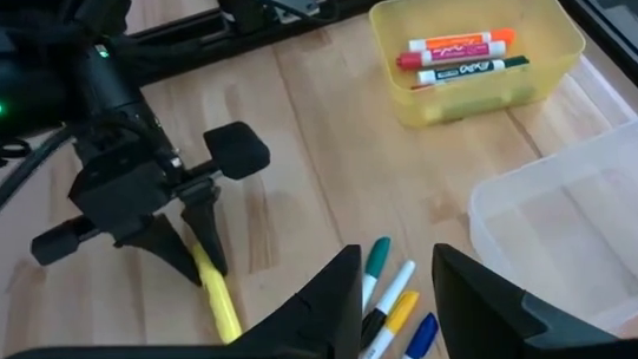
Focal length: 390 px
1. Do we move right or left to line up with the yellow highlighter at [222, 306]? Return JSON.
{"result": "left"}
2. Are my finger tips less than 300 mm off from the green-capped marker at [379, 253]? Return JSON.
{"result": true}
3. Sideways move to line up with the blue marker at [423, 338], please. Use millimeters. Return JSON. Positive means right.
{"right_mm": 34}
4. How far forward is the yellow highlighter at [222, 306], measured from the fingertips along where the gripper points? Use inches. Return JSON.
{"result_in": 6.9}
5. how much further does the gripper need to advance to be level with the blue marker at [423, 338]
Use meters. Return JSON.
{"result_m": 0.150}
